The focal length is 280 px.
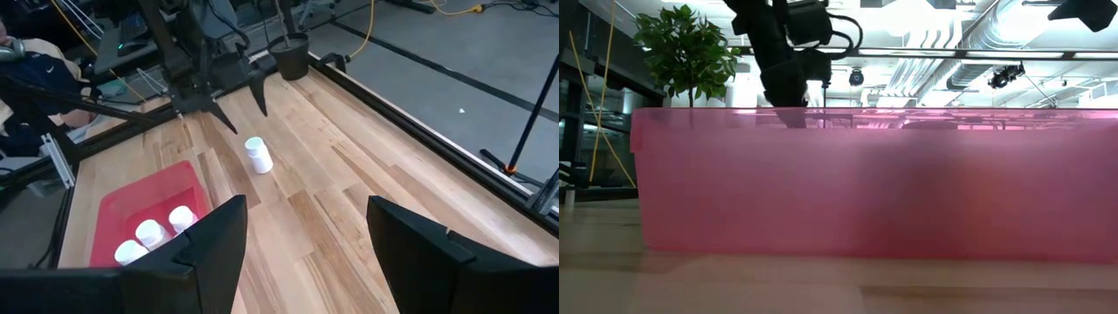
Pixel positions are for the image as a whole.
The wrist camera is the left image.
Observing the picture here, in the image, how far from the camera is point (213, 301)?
0.069m

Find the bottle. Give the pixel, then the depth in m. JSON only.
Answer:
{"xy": [258, 154], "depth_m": 0.549}

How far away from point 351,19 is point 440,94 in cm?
173.8

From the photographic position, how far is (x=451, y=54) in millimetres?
2235

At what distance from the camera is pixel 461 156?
1.571 feet

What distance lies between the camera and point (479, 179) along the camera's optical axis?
1.469 ft

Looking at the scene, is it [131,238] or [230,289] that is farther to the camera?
[131,238]

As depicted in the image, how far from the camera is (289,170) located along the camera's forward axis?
0.572 metres

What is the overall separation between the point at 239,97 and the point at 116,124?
15.54 inches

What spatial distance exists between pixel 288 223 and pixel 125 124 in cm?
63.3

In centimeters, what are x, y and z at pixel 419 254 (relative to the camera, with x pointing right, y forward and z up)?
(3.5, 7.2, -2.5)

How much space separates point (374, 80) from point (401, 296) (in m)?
2.350

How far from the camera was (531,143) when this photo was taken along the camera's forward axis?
1456 millimetres

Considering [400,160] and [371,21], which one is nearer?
[400,160]

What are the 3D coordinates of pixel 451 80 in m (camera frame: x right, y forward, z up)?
(1.196, 1.996, 0.545)

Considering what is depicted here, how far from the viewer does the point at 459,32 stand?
2.441 m

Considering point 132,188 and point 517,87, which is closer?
point 132,188

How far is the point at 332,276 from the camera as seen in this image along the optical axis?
1.320ft
